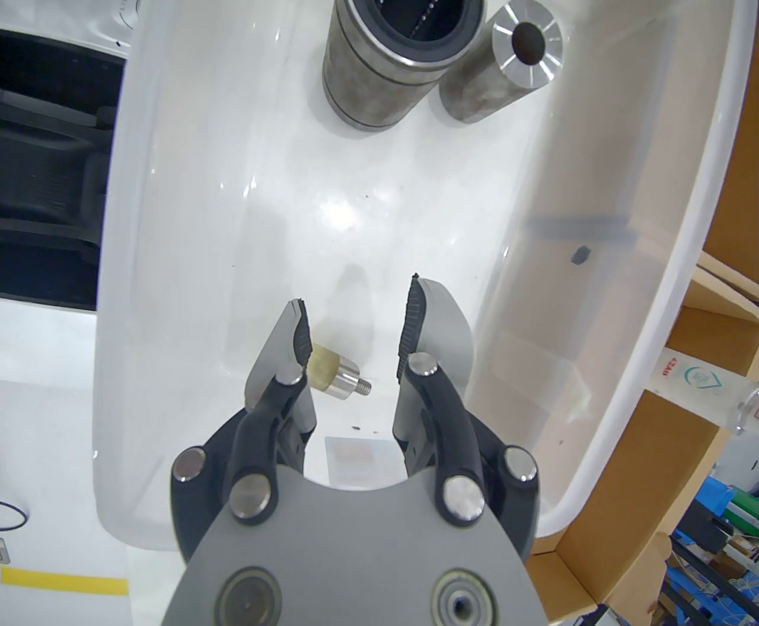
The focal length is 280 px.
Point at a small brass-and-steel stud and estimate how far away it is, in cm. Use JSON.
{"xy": [334, 376], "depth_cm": 17.2}
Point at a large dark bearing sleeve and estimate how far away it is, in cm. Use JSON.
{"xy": [386, 65], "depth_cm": 9.3}
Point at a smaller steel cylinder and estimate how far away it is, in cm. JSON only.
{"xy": [503, 65], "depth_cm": 11.4}
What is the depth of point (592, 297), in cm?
13.3
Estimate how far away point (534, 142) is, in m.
0.178
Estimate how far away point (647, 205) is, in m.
0.115
